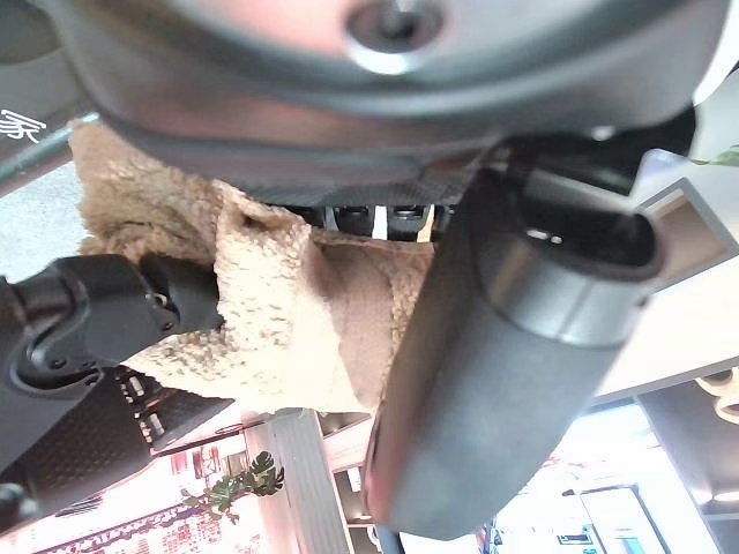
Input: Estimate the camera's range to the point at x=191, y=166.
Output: Roughly 2.5 inches from the viewpoint.
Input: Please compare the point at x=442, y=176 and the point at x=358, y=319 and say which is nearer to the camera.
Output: The point at x=442, y=176 is nearer.
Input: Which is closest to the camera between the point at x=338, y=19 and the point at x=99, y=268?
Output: The nearer one is the point at x=338, y=19.
